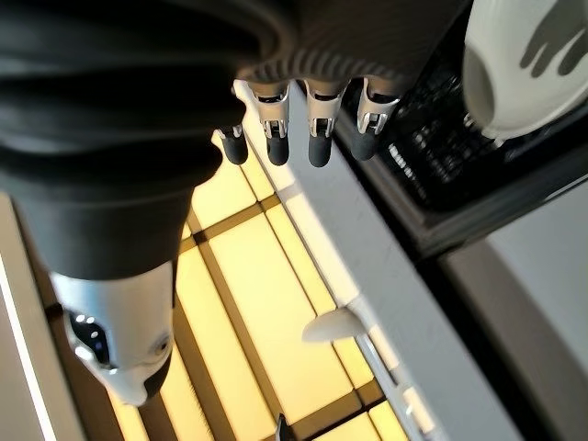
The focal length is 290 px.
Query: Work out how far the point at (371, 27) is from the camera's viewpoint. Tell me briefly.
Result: The point at (371, 27) appears at a camera distance of 6.6 cm.
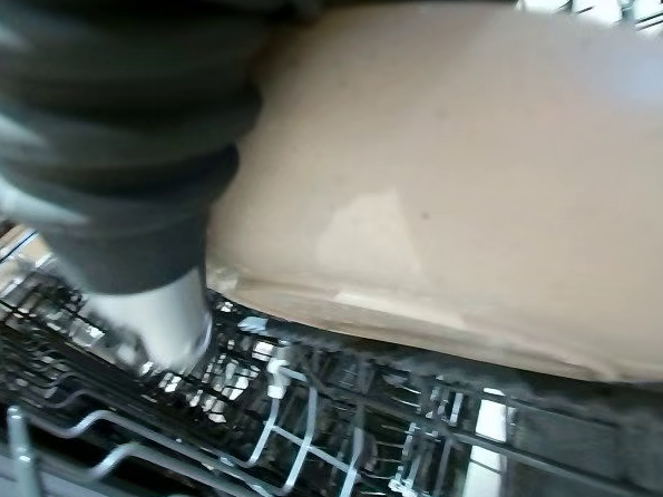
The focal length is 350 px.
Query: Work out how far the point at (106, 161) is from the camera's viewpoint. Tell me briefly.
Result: The point at (106, 161) appears at a camera distance of 6.0 cm.
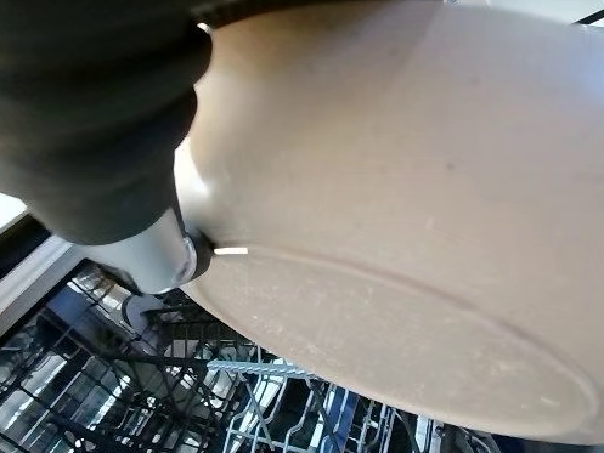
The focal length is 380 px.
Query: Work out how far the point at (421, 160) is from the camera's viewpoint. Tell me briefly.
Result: The point at (421, 160) appears at a camera distance of 7.7 cm.
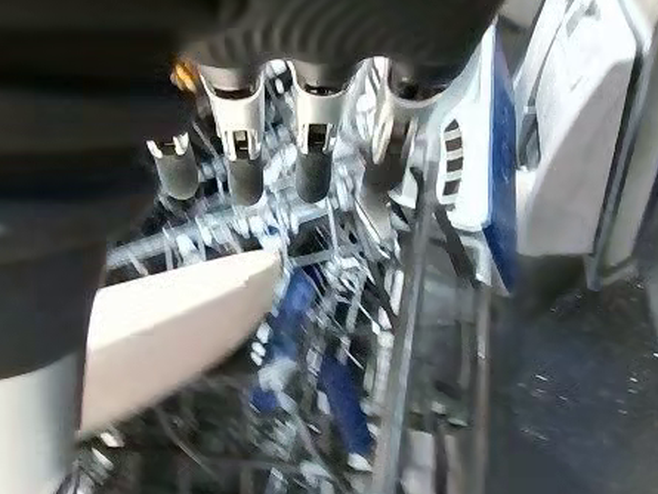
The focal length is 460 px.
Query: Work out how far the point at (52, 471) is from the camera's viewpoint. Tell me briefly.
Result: The point at (52, 471) appears at a camera distance of 7.8 cm.
